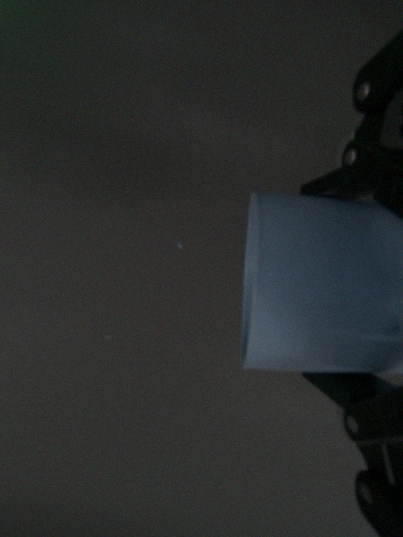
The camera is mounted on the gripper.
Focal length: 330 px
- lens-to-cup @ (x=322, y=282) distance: 12 centimeters
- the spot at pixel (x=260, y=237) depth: 12 centimeters
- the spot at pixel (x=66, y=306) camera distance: 44 centimeters
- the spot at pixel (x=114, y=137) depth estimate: 45 centimeters
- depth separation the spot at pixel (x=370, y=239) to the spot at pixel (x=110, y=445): 32 centimeters
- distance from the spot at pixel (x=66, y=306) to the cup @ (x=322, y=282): 40 centimeters
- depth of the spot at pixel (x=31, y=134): 44 centimeters
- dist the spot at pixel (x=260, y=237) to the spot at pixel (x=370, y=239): 4 centimeters
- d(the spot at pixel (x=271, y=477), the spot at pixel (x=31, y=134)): 59 centimeters
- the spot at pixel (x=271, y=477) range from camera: 46 centimeters
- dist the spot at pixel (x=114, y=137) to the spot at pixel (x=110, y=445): 42 centimeters
